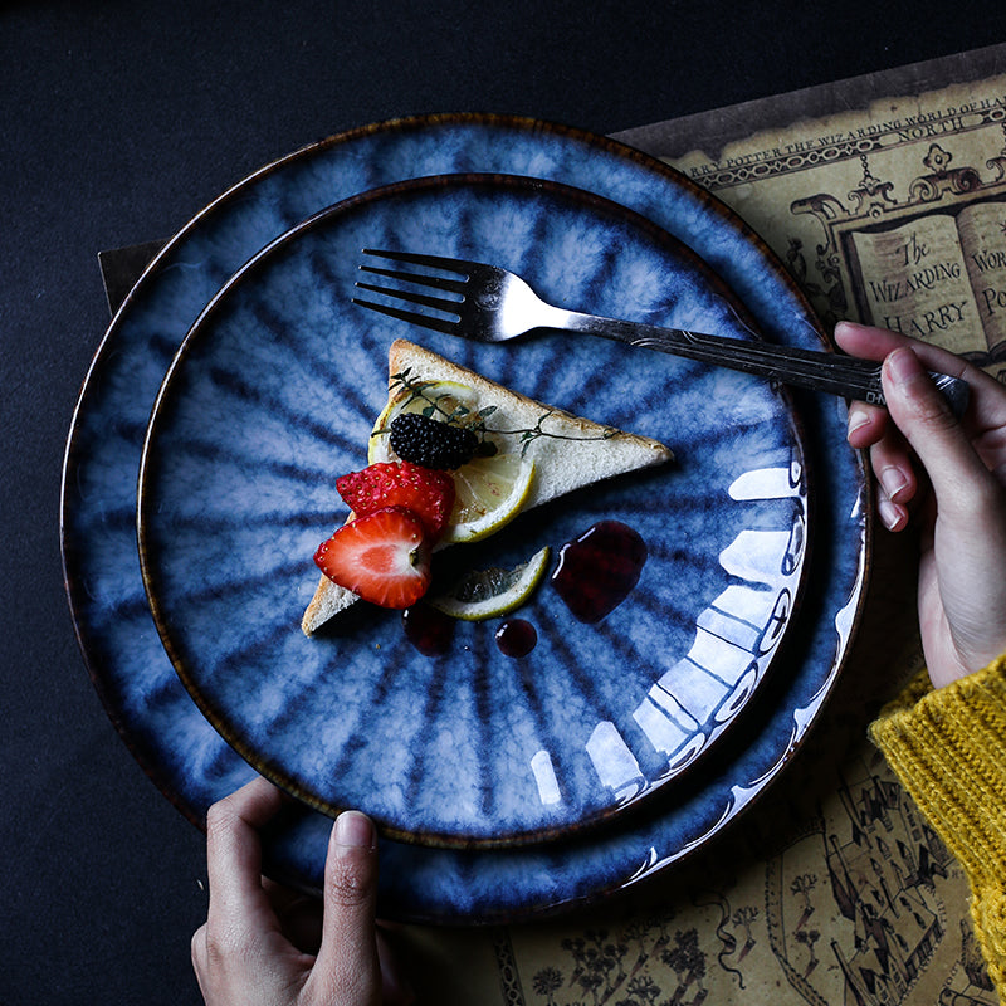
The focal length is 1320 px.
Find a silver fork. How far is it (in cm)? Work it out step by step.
Position in the image: (523, 313)
Edges: (357, 283), (966, 399)
Span in pixels = √((966 − 357)² + (399 − 283)²) = 620 px
Actual span ≈ 19.7 cm
Depth = focal length × actual span ÷ span in pixels = 1320 × 19.7 ÷ 620 = 41.9 cm
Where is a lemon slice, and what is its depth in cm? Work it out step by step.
Position in the image: (493, 590)
Edges: (439, 610), (547, 566)
Span in pixels = √((547 − 439)² + (610 − 566)²) = 117 px
Actual span ≈ 3.8 cm
Depth = focal length × actual span ÷ span in pixels = 1320 × 3.8 ÷ 117 = 42.9 cm
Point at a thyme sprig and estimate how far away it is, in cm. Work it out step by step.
Position in the image: (477, 415)
Edges: (391, 390), (610, 438)
Span in pixels = √((610 − 391)² + (438 − 390)²) = 224 px
Actual span ≈ 7.2 cm
Depth = focal length × actual span ÷ span in pixels = 1320 × 7.2 ÷ 224 = 42.4 cm
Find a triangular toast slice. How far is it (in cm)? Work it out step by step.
Position in the image: (547, 453)
Edges: (318, 584), (658, 440)
Span in pixels = √((658 − 318)² + (584 − 440)²) = 369 px
Actual span ≈ 11.8 cm
Depth = focal length × actual span ÷ span in pixels = 1320 × 11.8 ÷ 369 = 42.2 cm
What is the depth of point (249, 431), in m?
0.430
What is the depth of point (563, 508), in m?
0.430
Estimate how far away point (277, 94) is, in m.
0.492
